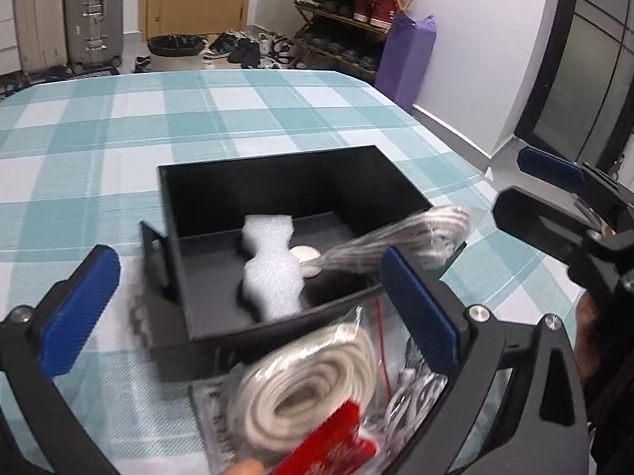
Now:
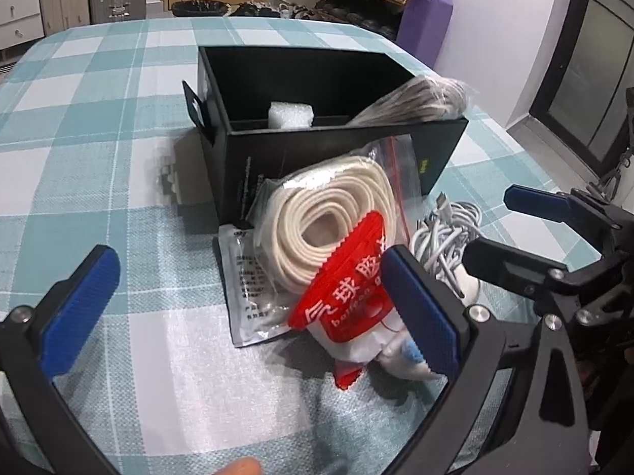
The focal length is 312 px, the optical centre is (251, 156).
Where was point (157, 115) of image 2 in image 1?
[121, 223]
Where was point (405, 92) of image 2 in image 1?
[400, 231]
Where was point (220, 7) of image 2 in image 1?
[197, 42]
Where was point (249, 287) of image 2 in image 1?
[226, 444]
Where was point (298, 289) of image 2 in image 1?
[272, 455]
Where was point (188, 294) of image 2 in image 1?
[168, 443]
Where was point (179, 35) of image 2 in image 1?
[147, 98]
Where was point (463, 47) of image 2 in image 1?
[447, 75]
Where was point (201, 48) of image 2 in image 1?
[160, 172]
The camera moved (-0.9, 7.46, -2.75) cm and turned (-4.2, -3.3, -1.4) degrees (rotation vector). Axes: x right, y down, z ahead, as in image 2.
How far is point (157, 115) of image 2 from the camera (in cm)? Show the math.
Same point in image 1: (121, 223)
Lens distortion: too large to triangulate
Depth by eye ≈ 27.9 cm
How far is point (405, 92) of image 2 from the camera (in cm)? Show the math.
Same point in image 1: (400, 231)
Lens distortion: too large to triangulate
Depth by eye ≈ 18.0 cm
